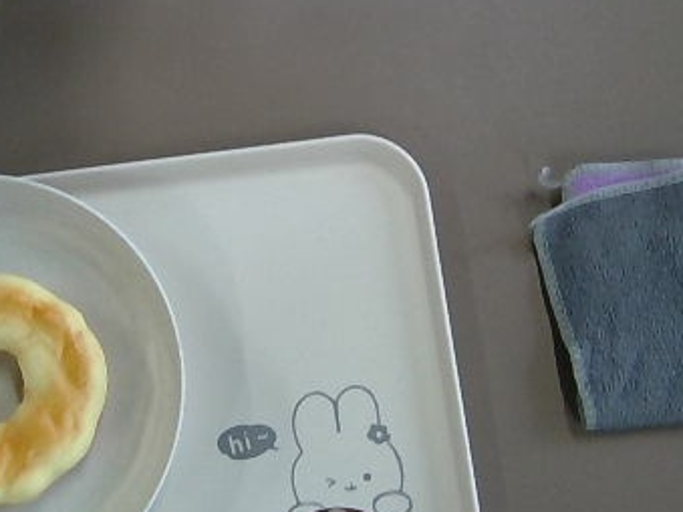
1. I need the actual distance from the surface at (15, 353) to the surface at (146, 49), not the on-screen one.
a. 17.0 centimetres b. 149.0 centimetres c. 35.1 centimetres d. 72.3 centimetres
a.
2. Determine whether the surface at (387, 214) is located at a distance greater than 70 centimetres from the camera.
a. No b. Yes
a.
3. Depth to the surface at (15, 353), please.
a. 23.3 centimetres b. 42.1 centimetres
b.
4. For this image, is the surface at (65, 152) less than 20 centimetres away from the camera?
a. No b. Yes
a.
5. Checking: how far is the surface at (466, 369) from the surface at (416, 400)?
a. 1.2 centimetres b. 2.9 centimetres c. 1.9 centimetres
b.
